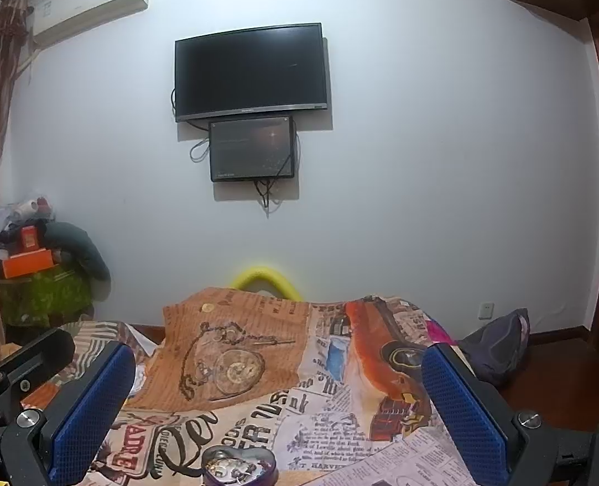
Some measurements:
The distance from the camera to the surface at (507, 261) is 5 feet.
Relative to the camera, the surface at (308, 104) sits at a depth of 5 feet.
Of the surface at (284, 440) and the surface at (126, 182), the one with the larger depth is the surface at (126, 182).
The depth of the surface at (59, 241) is 5 feet.
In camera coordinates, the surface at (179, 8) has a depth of 5 feet.
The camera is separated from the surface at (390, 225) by 5 feet.
